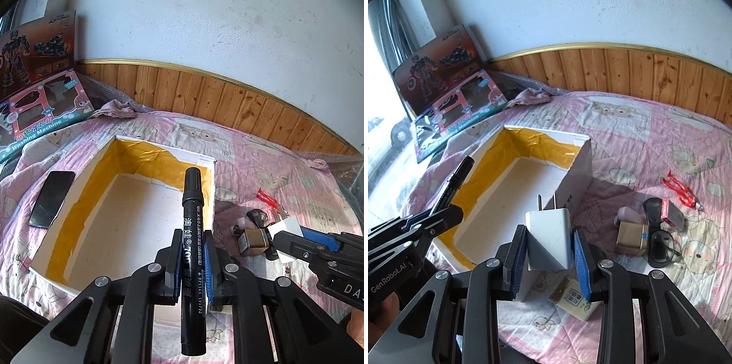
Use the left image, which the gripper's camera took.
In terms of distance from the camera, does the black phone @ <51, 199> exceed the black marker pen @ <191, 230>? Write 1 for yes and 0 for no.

1

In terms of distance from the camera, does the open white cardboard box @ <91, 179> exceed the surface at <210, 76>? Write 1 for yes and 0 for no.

0

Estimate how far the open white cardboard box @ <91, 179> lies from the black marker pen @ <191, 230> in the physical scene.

26.4 centimetres

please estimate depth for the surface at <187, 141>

60.4 centimetres

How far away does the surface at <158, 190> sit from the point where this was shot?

41.6 centimetres

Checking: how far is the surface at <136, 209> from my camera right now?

36.8 centimetres

